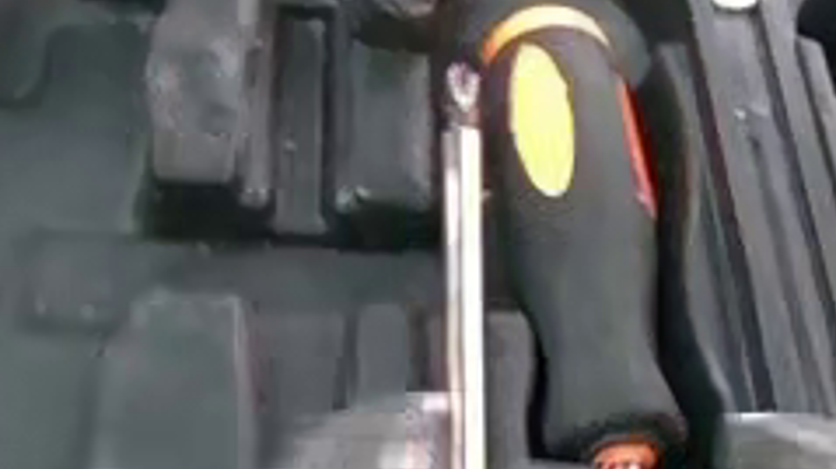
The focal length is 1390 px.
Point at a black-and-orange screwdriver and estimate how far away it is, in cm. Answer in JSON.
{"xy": [575, 201], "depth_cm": 20.4}
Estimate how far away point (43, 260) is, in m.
0.206
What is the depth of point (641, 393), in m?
0.187
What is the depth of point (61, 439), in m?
0.189
